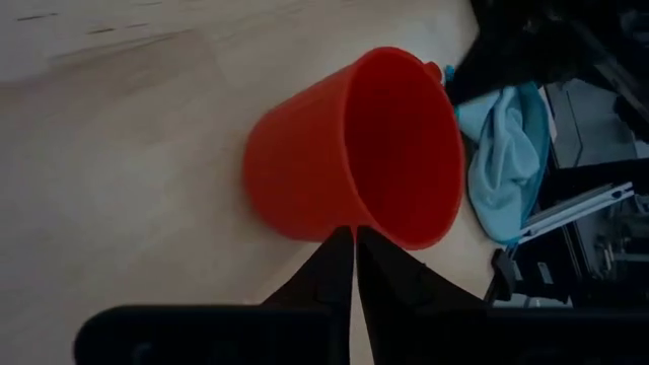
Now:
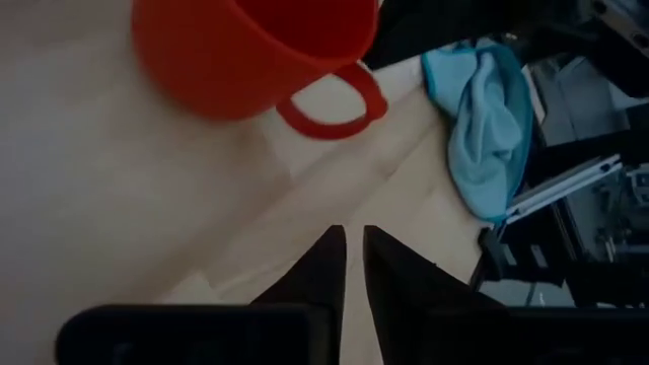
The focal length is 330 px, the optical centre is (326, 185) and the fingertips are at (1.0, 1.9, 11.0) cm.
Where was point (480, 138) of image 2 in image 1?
[500, 165]
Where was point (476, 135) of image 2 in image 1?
[496, 162]
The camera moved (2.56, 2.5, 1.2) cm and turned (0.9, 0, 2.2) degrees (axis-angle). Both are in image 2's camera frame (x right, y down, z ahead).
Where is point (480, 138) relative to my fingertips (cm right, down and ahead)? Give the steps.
Same point in image 1: (500, 165)
Lens distortion: small
Without the rotation = (500, 165) rotated by (-0.9, 0, -2.2) degrees = (499, 164)
Shift in y = 164 − 138 = 26 px
Pixels from centre = 164 − 185 = -21 px
Depth = (focal length × move down − pixels from centre × move ahead) ÷ shift = (330 × 2.5 − (-21) × 1.2) ÷ 26 = (825 − (-25.2)) ÷ 26 = 850.2 ÷ 26 = 32.7 cm
Right of the camera = (x − centre x) × depth ÷ focal length = (480 − 326) × 32.7 ÷ 330 = 15.3 cm
Down from the camera = (y − centre y) × depth ÷ focal length = (138 − 185) × 32.7 ÷ 330 = -4.7 cm
From the fingertips = (right, down, depth) − fingertips = (15.3, -4.7, 32.7) − (1.0, 1.9, 11.0) = (14.3, -6.6, 21.7) cm
Is that point where the fingertips would close? no
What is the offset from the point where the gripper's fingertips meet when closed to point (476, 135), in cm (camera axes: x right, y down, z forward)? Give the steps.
Same point in image 1: (496, 162)
Lens distortion: small
Without the rotation = (496, 162) rotated by (-0.9, 0, -2.2) degrees = (495, 161)
Shift in y = 161 − 135 = 26 px
Pixels from centre = 161 − 185 = -24 px
Depth = (focal length × move down − pixels from centre × move ahead) ÷ shift = (330 × 2.5 − (-24) × 1.2) ÷ 26 = (825 − (-28.8)) ÷ 26 = 853.8 ÷ 26 = 32.8 cm
Right of the camera = (x − centre x) × depth ÷ focal length = (476 − 326) × 32.8 ÷ 330 = 14.9 cm
Down from the camera = (y − centre y) × depth ÷ focal length = (135 − 185) × 32.8 ÷ 330 = -5.0 cm
From the fingertips = (right, down, depth) − fingertips = (14.9, -5.0, 32.8) − (1.0, 1.9, 11.0) = (13.9, -6.9, 21.8) cm
Is that point where the fingertips would close? no
